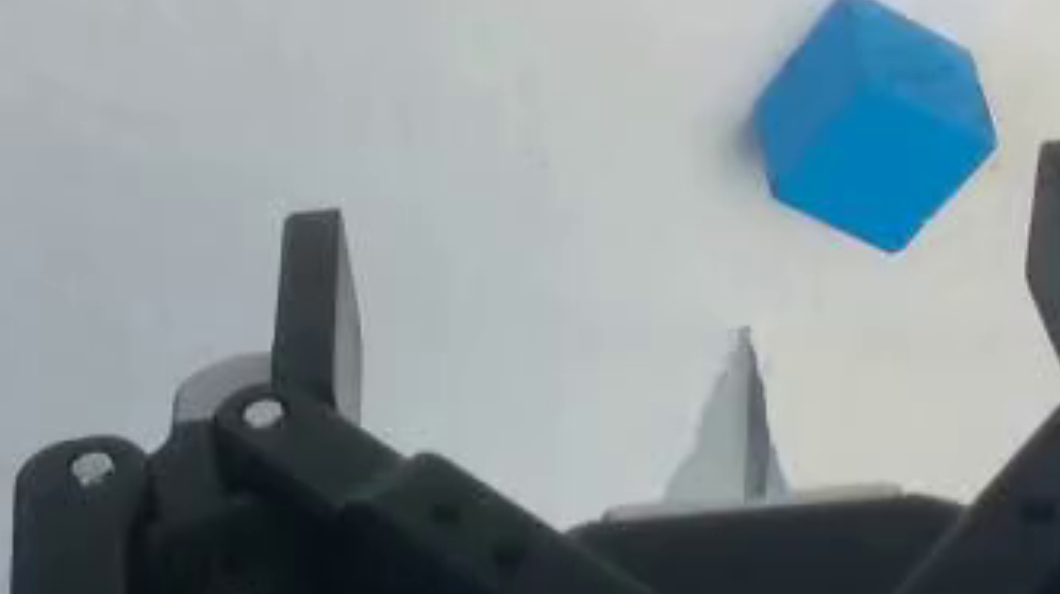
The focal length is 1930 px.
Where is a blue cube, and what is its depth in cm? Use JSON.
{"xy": [879, 119], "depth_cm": 57.1}
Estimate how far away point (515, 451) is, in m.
0.746
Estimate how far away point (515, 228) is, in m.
0.667
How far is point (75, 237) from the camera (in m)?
0.675
